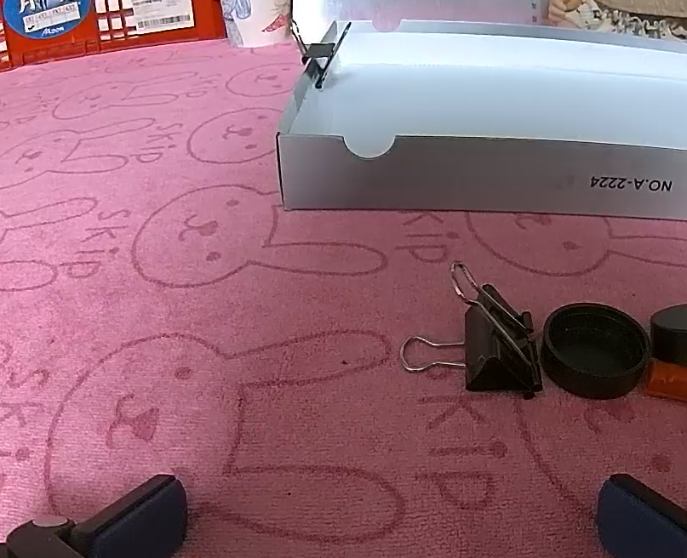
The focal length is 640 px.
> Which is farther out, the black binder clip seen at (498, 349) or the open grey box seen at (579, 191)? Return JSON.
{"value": "open grey box"}
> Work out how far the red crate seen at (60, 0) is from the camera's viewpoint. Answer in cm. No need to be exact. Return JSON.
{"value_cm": 56}
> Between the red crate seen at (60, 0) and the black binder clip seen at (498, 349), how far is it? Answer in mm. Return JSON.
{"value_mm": 592}
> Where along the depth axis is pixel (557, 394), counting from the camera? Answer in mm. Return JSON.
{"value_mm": 180}
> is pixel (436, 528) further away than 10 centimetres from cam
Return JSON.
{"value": true}
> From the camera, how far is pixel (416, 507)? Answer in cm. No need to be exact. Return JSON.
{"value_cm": 15}
